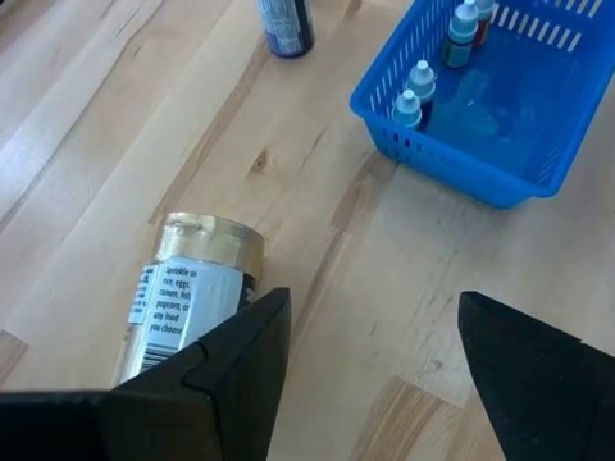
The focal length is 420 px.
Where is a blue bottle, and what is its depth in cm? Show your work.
Pixel: (281, 31)
Edge pixels: (265, 31), (310, 21)
Apparent size = √((310 - 265)² + (31 - 21)²) = 46 px
True size ≈ 3.1 cm
Depth = focal length × true size / apparent size = 420 × 3.1 / 46 = 28.3 cm
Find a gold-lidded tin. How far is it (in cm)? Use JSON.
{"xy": [199, 279], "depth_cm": 19.3}
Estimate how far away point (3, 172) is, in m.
0.288
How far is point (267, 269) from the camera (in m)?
0.251
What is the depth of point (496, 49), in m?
0.288
